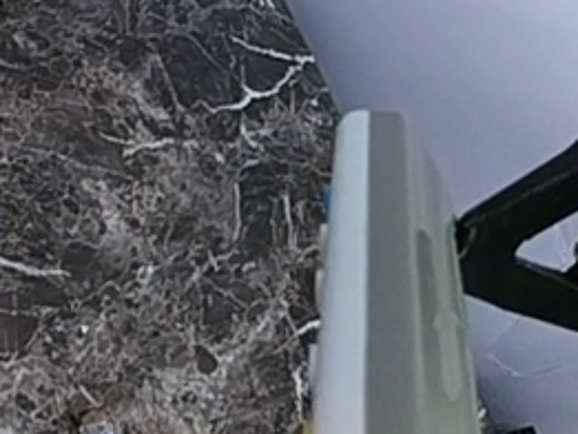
Need depth of pixel (257,147) from the camera.
Answer: approx. 0.53 meters
Depth check: is pixel (102,377) in front of pixel (140,218) from the camera's point of view? Answer yes or no.
Answer: yes
Where along the depth axis is pixel (187,171), counting from the camera?
Answer: approx. 0.45 meters
